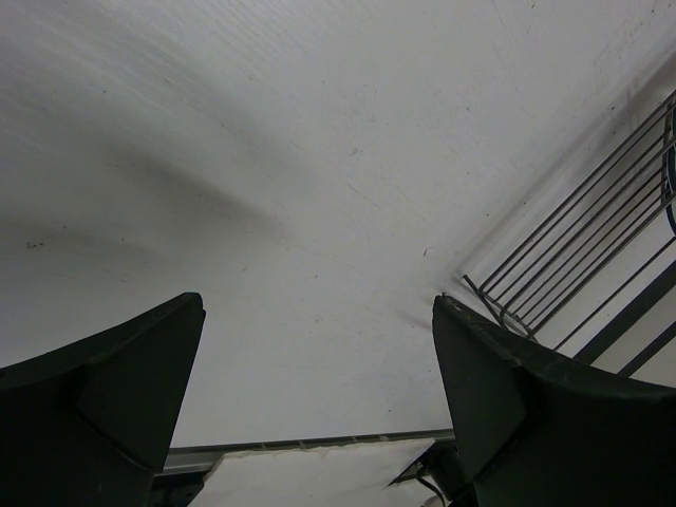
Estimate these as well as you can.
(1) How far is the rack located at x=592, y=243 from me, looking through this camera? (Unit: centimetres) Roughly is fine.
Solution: 47 centimetres
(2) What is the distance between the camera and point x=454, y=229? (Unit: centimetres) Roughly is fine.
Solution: 30 centimetres
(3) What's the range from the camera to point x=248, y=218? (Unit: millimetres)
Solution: 203 millimetres
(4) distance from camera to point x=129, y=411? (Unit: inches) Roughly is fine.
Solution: 4 inches
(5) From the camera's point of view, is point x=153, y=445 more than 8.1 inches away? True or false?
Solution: False
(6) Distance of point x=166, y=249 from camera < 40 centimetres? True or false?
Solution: True
